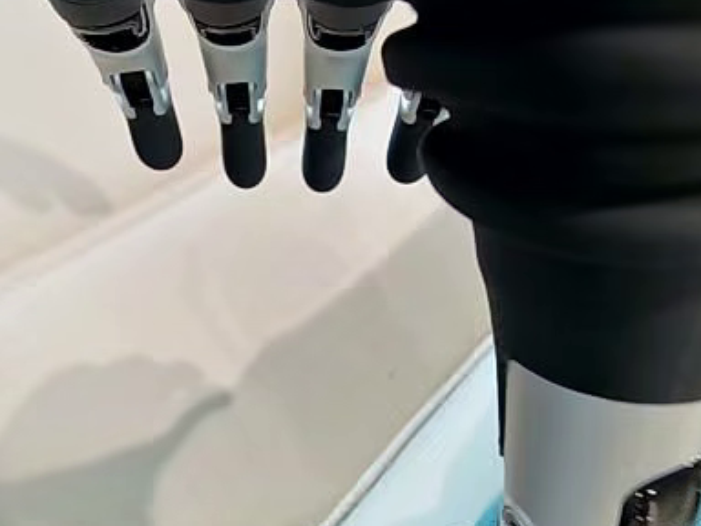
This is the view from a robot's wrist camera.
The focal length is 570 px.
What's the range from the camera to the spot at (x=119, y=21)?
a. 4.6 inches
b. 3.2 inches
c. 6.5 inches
a
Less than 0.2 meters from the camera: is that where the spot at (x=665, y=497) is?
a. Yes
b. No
a
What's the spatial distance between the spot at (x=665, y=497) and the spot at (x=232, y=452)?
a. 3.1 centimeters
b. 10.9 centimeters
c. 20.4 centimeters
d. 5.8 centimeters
c
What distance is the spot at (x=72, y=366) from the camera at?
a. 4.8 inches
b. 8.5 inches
b
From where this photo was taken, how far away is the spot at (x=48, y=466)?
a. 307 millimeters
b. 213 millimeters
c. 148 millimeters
b
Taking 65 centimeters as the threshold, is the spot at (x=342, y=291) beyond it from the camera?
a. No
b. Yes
a
